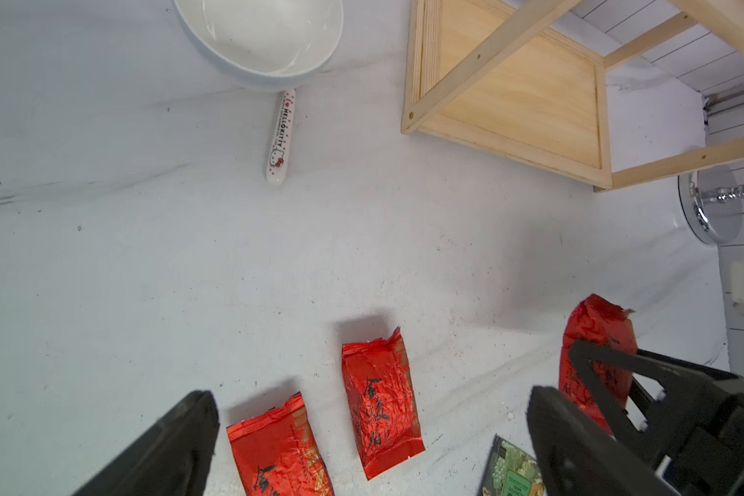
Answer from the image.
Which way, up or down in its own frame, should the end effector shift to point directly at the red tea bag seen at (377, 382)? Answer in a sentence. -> To aim directly at the red tea bag seen at (377, 382), the end effector must shift, in its own frame, down.
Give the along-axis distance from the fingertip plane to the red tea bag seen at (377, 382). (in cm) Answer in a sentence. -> The approach-axis offset between the TCP and the red tea bag seen at (377, 382) is 11.6 cm.
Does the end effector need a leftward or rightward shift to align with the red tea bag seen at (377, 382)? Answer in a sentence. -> Relative to the gripper, the red tea bag seen at (377, 382) is on the right.
